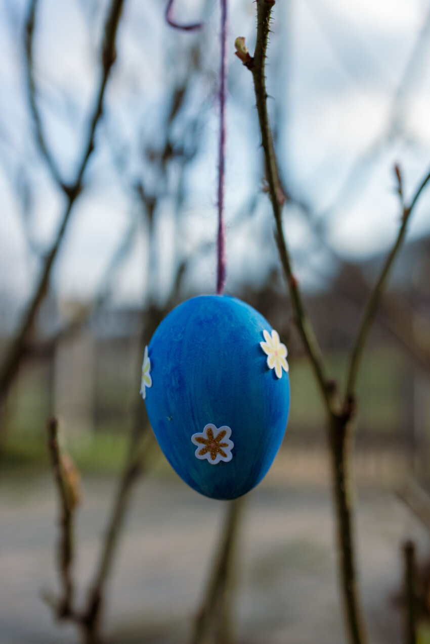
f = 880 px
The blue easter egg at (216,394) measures 4.2 cm across.
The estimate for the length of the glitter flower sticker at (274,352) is 1.4 cm.
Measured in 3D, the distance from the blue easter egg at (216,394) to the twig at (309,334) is 4.3 cm.
